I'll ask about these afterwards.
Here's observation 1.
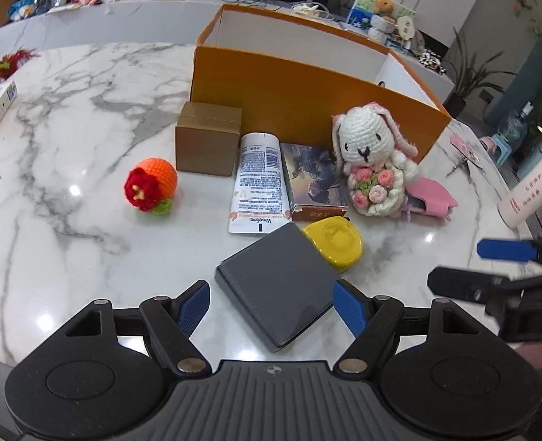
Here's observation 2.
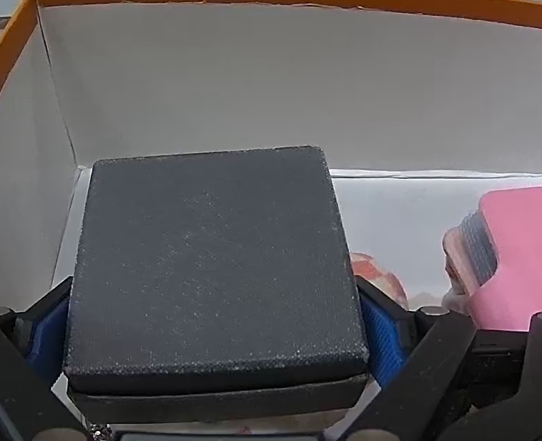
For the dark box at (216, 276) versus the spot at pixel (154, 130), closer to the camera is the dark box at (216, 276).
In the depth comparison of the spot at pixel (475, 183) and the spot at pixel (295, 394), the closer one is the spot at pixel (295, 394).
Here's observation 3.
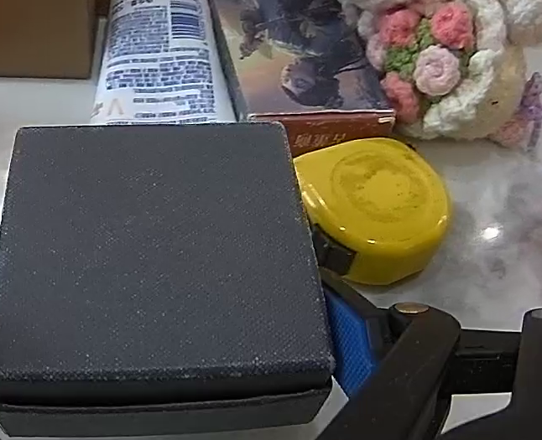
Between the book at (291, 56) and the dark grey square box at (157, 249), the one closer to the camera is the dark grey square box.
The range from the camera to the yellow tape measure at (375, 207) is 7.8 inches.
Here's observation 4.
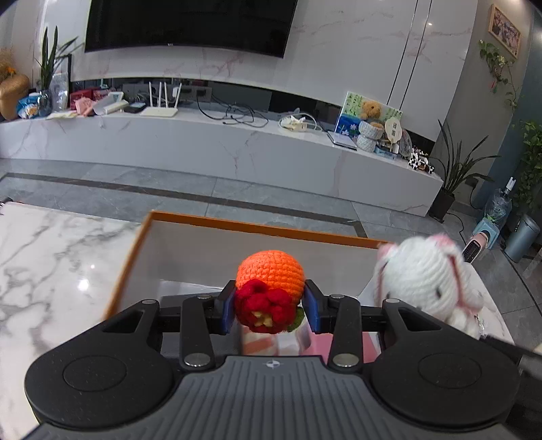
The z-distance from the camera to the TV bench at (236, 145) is 48.8 inches.
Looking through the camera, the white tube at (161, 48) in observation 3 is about 8.9 inches away.
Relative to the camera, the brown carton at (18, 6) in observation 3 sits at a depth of 8.2 inches.
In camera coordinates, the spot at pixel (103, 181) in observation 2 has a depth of 5.6 inches.
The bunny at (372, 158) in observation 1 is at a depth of 9.5 inches.
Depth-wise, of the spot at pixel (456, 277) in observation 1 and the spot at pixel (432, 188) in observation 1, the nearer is the spot at pixel (456, 277) in observation 1.
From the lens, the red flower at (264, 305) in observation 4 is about 4.5 inches away.
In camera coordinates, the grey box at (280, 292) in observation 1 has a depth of 7.3 inches.
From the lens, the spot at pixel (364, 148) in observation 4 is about 53.2 inches away.
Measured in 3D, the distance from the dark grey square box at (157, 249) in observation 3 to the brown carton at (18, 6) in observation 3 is 5.3 inches.
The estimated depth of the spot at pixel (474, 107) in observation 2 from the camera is 9.8 inches.
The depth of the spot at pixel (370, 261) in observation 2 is 7.4 inches.
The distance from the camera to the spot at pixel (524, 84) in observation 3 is 9.0 inches.
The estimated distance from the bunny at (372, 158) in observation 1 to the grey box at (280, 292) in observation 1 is 6.0 inches.
